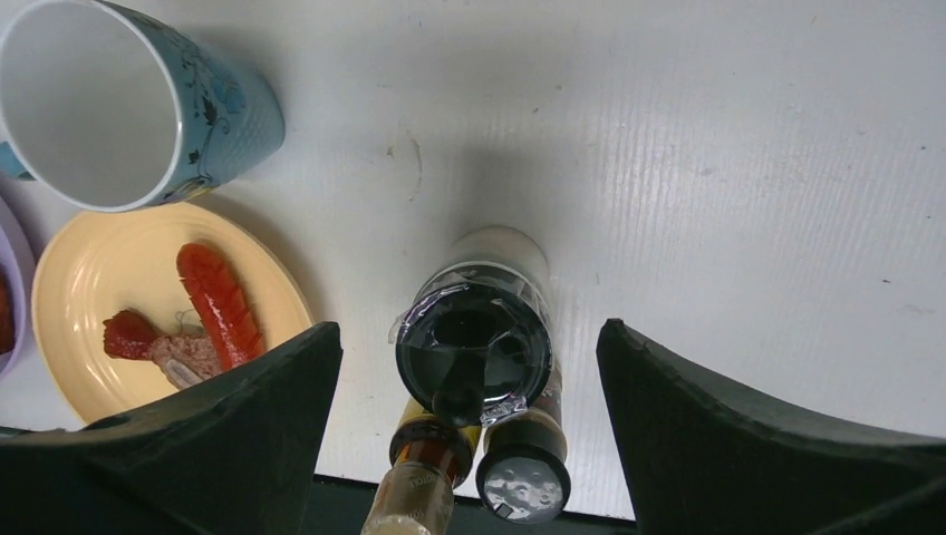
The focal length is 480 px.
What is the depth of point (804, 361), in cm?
28.0
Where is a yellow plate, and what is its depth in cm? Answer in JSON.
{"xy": [106, 270], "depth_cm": 31.7}
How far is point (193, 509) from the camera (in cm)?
7.1
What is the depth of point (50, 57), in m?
0.199
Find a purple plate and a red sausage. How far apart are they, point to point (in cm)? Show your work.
Purple plate: pixel (18, 261), depth ≈ 30.5 cm
Red sausage: pixel (208, 279), depth ≈ 28.8 cm
Difference in the image plane ≈ 13.2 cm
Depth difference = 30.5 - 28.8 = 1.7 cm
Total distance = √(difference in the image plane² + depth difference²) = √(13.2² + 1.7²) = 13.3 cm
